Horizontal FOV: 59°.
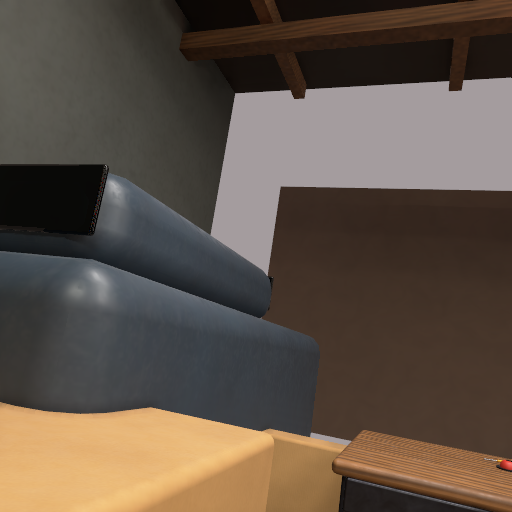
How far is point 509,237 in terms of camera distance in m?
7.074

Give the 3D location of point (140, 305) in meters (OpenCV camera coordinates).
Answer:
(-0.334, 0.143, 1.317)

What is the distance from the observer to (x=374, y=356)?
287.54 inches

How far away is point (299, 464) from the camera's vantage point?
2299 mm

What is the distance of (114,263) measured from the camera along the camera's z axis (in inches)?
71.07

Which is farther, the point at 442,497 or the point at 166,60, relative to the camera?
the point at 166,60

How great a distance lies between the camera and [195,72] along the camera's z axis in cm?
458.3

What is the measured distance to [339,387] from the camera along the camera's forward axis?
7365 mm

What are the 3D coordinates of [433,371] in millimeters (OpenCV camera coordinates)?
(2715, 1767, 6974)

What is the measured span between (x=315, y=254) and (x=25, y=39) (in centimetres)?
598.8

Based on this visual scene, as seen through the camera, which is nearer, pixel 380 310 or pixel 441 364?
pixel 441 364

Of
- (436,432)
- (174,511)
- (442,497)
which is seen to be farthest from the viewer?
(436,432)

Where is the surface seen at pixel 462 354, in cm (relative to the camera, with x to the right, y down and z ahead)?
(312.5, 149.1, 690.0)

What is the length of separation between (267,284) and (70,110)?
183.1 centimetres

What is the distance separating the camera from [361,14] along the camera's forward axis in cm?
371.6

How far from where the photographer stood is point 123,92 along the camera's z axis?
3559mm

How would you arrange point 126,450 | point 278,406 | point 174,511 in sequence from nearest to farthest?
1. point 174,511
2. point 126,450
3. point 278,406

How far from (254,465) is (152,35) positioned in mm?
3745

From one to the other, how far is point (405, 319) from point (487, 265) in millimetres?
1500

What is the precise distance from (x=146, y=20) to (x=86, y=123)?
1.194 m

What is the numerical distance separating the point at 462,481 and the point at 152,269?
1417 mm

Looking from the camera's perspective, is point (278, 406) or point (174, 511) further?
point (278, 406)

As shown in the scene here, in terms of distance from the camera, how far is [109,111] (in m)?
3.422
